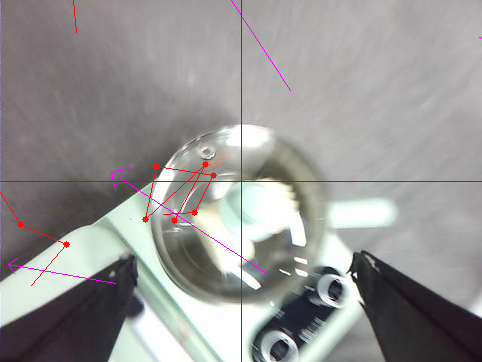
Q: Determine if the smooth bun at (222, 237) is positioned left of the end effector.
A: Yes.
